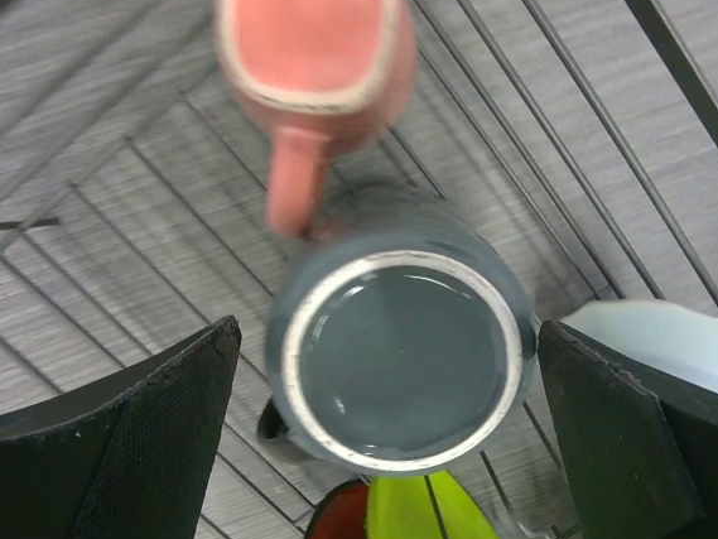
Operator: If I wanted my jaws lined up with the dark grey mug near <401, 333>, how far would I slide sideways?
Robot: Right by 0.1 inches.
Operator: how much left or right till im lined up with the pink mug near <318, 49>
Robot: Left by 0.7 inches.
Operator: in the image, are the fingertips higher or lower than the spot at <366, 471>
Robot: Higher.
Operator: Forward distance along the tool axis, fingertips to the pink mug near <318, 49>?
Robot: Approx. 1.4 inches.
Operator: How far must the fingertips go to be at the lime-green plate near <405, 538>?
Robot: Approx. 3.8 inches.
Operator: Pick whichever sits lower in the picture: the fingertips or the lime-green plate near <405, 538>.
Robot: The lime-green plate near <405, 538>.
